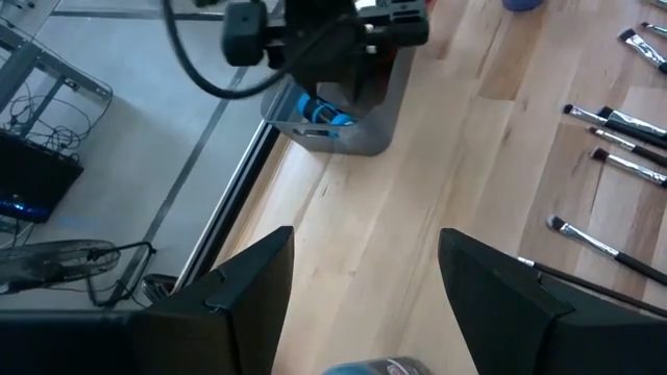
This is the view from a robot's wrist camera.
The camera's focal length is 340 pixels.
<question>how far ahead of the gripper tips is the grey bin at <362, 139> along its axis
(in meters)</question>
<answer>0.265 meters.</answer>
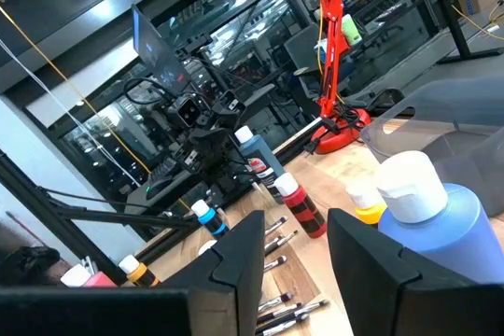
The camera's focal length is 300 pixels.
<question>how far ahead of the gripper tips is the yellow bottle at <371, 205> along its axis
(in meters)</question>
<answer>0.156 meters.</answer>
